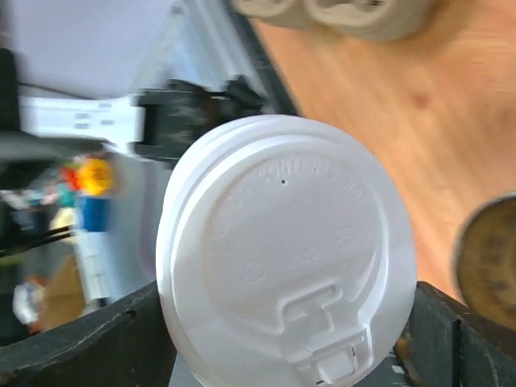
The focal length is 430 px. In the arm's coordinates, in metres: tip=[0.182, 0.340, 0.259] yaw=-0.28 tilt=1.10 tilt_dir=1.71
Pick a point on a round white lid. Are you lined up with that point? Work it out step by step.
Round white lid: pixel (285, 259)
Where the gripper would land, going straight down: (295, 285)
Gap right in the image ≈ 0.015 m (as if seen from straight overhead; perspective puts the point's pixel left of the landing spot)
Gap up in the image ≈ 0.009 m
Image right, in the arm's axes = (cos(yaw), sin(yaw)) = (cos(-0.28), sin(-0.28)) = (0.961, -0.276)
Image up, in the arm's axes = (-sin(yaw), cos(yaw)) = (0.276, 0.961)
Move = gap right * image right + gap up * image up = 0.015 * (0.961, -0.276) + 0.009 * (0.276, 0.961) = (0.017, 0.005) m
Target = tip + move = (0.182, 0.340) + (0.017, 0.005) = (0.199, 0.345) m
Distance to move = sqrt(0.017^2 + 0.005^2) = 0.018 m
Lined up (within 0.02 m)? 0.018 < 0.02, so yes
